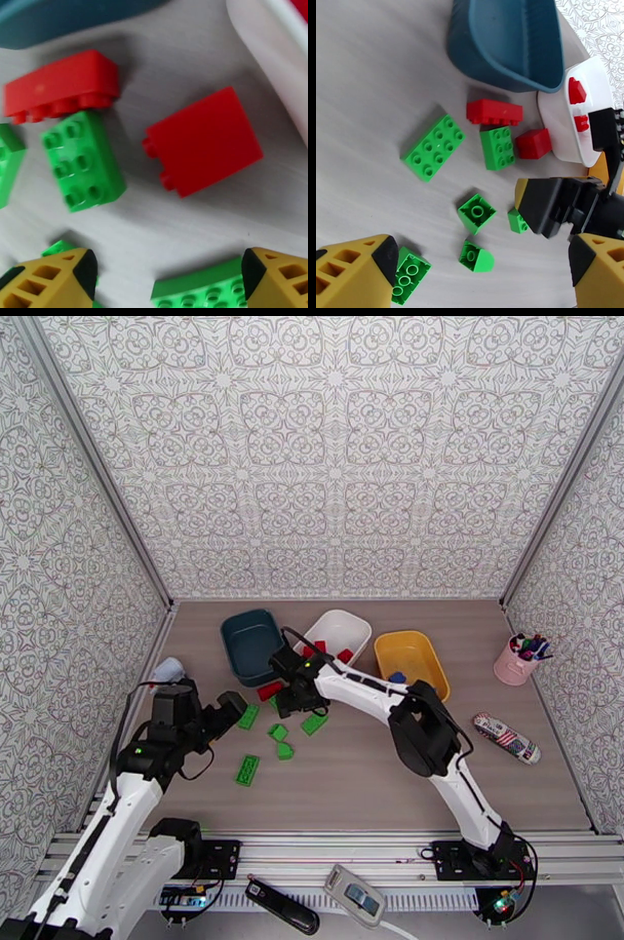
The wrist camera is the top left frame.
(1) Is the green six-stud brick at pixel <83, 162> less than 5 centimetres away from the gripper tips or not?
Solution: no
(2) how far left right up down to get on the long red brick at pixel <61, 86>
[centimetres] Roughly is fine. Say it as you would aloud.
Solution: five centimetres to the left / seven centimetres up
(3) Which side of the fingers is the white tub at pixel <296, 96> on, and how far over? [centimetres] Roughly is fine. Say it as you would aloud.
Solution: five centimetres to the right
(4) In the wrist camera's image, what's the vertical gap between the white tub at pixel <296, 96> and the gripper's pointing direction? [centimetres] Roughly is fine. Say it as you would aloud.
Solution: seven centimetres up
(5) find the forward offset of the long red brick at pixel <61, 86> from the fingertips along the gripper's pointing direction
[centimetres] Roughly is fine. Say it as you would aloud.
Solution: three centimetres
